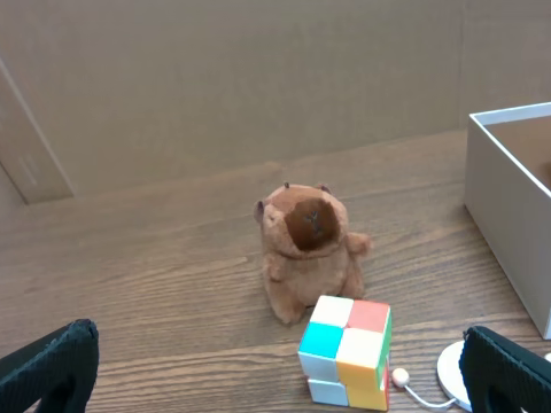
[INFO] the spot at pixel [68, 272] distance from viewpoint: 46 cm
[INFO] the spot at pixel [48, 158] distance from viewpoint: 63 cm
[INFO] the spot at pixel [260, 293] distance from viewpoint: 36 cm
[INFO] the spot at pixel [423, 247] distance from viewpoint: 36 cm
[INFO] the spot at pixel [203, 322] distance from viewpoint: 34 cm
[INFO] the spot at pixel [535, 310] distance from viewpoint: 26 cm
